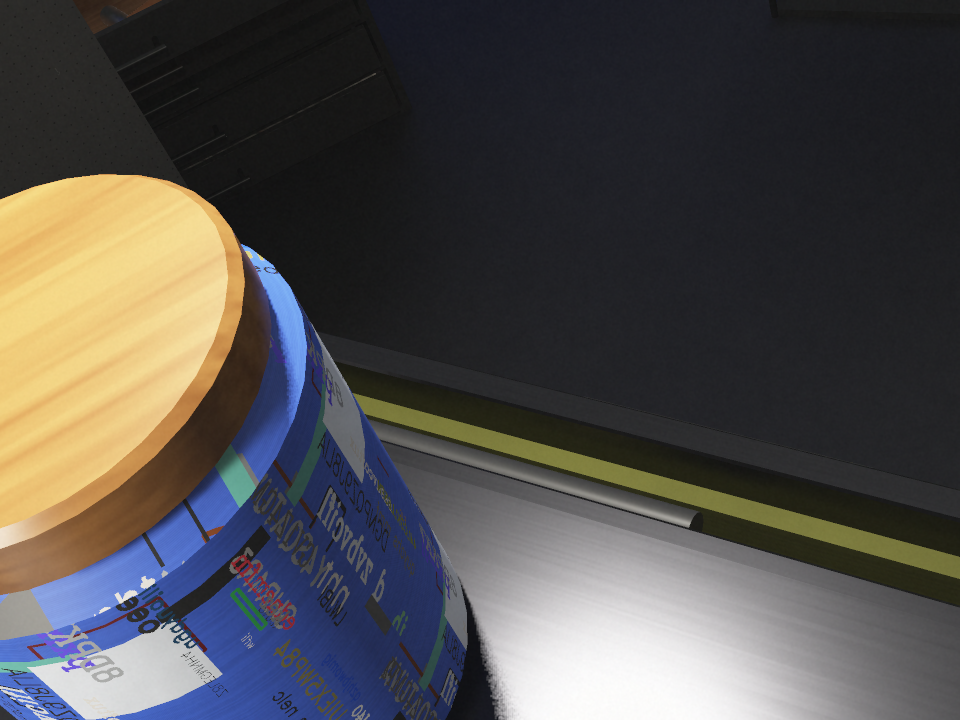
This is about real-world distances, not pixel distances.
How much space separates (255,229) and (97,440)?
206.0 cm

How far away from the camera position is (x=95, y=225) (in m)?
0.252

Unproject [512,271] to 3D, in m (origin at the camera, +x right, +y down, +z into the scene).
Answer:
(0.045, -0.123, 2.031)

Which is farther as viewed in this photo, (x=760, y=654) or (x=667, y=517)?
(x=667, y=517)

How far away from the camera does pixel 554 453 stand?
0.559 metres

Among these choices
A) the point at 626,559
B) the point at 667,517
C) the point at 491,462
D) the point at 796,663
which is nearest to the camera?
the point at 796,663

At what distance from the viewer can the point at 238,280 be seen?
0.234m

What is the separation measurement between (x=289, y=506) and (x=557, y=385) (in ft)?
5.400

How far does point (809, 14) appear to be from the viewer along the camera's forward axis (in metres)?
2.179

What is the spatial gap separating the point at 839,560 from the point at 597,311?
4.718 ft

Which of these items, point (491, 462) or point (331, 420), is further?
point (491, 462)

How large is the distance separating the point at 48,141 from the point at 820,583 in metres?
0.769

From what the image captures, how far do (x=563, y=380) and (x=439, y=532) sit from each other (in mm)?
1548

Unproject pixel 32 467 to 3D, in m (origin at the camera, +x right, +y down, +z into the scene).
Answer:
(-0.067, 0.016, 0.219)

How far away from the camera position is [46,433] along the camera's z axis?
0.223m

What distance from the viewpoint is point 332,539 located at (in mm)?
252

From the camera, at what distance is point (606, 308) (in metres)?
1.938

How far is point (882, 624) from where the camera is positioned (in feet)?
0.960

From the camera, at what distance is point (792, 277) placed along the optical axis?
1879 mm

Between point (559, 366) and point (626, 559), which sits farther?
point (559, 366)

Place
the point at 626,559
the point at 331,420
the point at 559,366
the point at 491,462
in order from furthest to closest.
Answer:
the point at 559,366
the point at 491,462
the point at 626,559
the point at 331,420

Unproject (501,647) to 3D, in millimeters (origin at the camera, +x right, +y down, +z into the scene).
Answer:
(5, 62, 315)

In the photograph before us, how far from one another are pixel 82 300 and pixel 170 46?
1738mm
